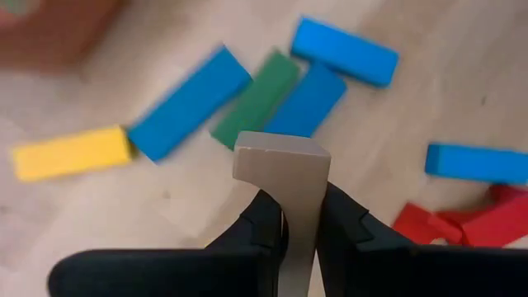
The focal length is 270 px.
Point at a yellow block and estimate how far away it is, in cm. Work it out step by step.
Pixel: (94, 149)
Opposite edges: (15, 164), (128, 143)
Apparent size = √((128 − 15)² + (164 − 143)²) = 115 px
Physical size ≈ 7.7 cm
Depth = focal length × physical size / apparent size = 270 × 7.7 / 115 = 18.1 cm
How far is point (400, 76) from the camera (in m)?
0.207
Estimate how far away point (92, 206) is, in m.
0.198
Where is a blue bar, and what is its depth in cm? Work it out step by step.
Pixel: (220, 77)
Opposite edges: (140, 149), (238, 61)
Apparent size = √((238 − 140)² + (149 − 61)²) = 132 px
Physical size ≈ 9.1 cm
Depth = focal length × physical size / apparent size = 270 × 9.1 / 132 = 18.6 cm
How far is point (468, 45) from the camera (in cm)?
20.9
